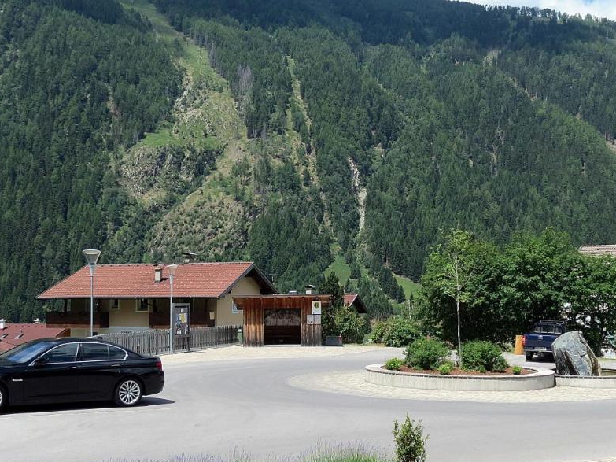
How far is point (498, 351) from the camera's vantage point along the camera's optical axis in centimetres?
2245

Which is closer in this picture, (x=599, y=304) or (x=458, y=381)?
(x=458, y=381)

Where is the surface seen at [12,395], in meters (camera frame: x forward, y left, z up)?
(15.40, 5.77, -3.23)

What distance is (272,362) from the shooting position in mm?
32929

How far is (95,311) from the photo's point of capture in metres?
58.9

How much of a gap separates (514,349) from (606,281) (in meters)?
9.75

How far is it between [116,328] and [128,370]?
4334 cm

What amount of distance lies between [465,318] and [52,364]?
867 inches

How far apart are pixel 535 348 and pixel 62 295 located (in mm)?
39631

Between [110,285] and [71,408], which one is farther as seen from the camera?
[110,285]

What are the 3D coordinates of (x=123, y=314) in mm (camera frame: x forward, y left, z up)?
(58501, 13697, -6273)

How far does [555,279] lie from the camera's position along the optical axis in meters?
32.8

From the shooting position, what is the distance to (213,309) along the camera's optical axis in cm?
5416

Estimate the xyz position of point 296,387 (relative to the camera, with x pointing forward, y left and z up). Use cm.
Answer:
(2175, 31, -444)

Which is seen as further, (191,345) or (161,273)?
(161,273)

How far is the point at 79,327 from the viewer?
60.7 meters

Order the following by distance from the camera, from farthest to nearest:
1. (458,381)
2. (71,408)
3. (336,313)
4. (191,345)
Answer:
(336,313), (191,345), (458,381), (71,408)

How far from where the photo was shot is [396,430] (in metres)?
8.92

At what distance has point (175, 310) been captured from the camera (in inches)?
1735

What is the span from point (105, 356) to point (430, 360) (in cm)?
980

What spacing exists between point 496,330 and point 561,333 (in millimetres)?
3078

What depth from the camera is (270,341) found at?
48.1 meters

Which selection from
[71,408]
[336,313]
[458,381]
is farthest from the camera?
[336,313]
